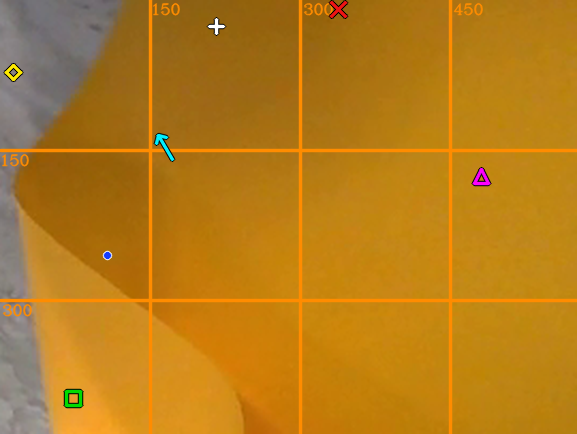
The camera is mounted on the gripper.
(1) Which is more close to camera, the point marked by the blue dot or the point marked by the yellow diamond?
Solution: the point marked by the blue dot
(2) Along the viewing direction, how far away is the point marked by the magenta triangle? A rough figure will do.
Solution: approximately 9 centimetres
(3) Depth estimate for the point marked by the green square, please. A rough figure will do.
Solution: approximately 13 centimetres
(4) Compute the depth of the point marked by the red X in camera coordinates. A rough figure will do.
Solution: approximately 10 centimetres
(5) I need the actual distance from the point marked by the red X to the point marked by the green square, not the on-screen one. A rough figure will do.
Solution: approximately 7 centimetres
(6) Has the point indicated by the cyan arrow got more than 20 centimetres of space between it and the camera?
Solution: no
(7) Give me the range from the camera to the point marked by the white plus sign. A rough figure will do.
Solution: approximately 12 centimetres
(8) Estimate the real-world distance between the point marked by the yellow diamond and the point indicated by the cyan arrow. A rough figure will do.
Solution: approximately 4 centimetres
